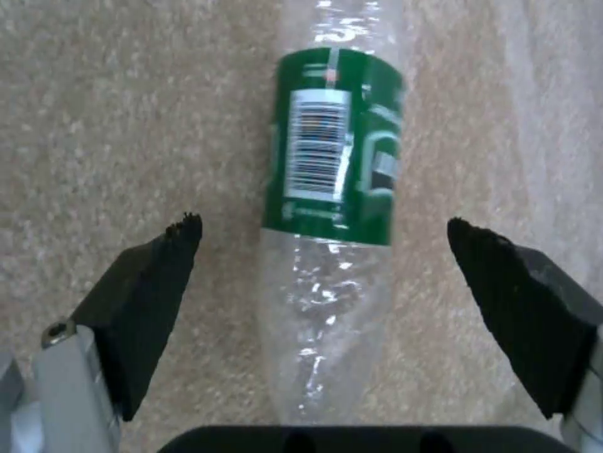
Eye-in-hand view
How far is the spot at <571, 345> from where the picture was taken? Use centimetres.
8.0 centimetres
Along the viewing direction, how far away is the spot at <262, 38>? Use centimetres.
17.9 centimetres
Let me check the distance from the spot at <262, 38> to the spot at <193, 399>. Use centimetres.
15.4 centimetres
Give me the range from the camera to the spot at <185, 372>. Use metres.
0.154 metres
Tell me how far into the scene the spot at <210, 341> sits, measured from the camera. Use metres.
0.161 metres
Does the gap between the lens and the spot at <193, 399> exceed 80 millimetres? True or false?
true
